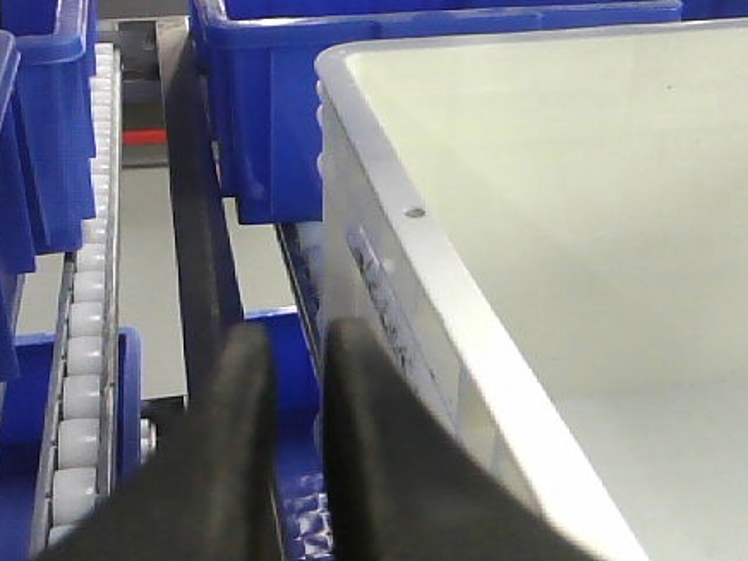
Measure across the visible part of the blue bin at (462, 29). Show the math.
True size ≈ 34.6 cm
Endpoints: (207, 61), (679, 3)
Apparent size = sqrt((679 - 207)^2 + (61 - 3)^2) = 476 px
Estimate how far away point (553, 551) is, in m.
0.067
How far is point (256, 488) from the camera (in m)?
0.088
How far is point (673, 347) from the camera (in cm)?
48.3
